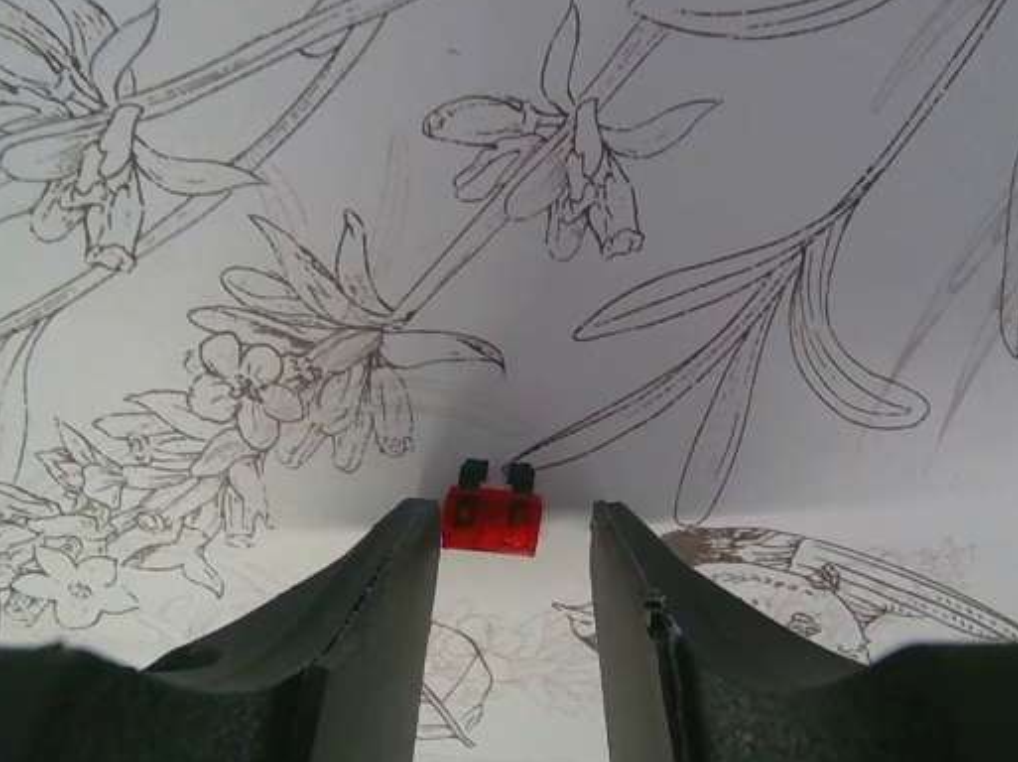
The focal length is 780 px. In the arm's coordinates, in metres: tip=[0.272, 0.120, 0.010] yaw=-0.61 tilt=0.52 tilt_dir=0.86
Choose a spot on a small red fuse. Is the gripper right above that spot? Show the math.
Small red fuse: pixel (483, 518)
Where the gripper would land: (496, 514)
Gap right in the picture: about -0.003 m
Gap up in the picture: about -0.001 m
Picture right, in the arm's axes = (cos(yaw), sin(yaw)) = (cos(-0.61), sin(-0.61)) = (0.820, -0.573)
Picture up, in the arm's axes = (-sin(yaw), cos(yaw)) = (0.573, 0.820)
Move = gap right * picture right + gap up * picture up = -0.003 * (0.820, -0.573) + (-0.001) * (0.573, 0.820) = (-0.003, 0.001) m
New position = tip + move = (0.272, 0.120) + (-0.003, 0.001) = (0.269, 0.121) m
Distance to move = sqrt((-0.003)^2 + 0.001^2) = 0.003 m
Lined up (within 0.02 m)? 0.003 < 0.02, so yes
